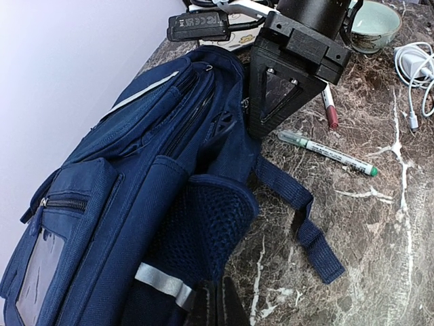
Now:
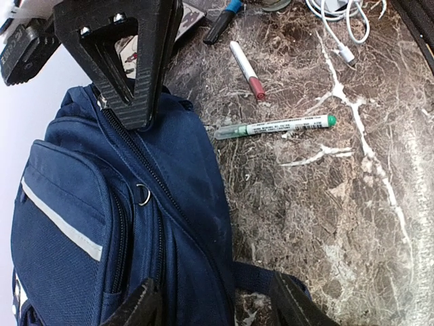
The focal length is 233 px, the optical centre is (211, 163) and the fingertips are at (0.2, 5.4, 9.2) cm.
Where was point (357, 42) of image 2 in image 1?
[424, 114]
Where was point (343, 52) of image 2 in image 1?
[412, 119]
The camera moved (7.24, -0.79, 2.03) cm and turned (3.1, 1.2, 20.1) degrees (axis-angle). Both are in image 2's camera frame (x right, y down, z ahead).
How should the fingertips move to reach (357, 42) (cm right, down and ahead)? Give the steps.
In image 1: (424, 114)
Lens distortion: too large to triangulate
Estimated depth ≈ 19.2 cm
Right of the camera ≈ 15.7 cm
Down from the camera ≈ -13.0 cm
From the fingertips = (right, down, depth) - fingertips = (15.7, -13.0, 19.2) - (0.2, 5.4, 9.2) = (15.5, -18.4, 10.0) cm
Would closing now pinch that exact spot? no
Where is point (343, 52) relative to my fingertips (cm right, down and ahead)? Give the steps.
In image 1: (412, 119)
Lens distortion: too large to triangulate
Estimated depth ≈ 19.7 cm
Right of the camera ≈ 13.8 cm
Down from the camera ≈ -11.6 cm
From the fingertips = (right, down, depth) - fingertips = (13.8, -11.6, 19.7) - (0.2, 5.4, 9.2) = (13.6, -17.0, 10.5) cm
Would closing now pinch that exact spot? no
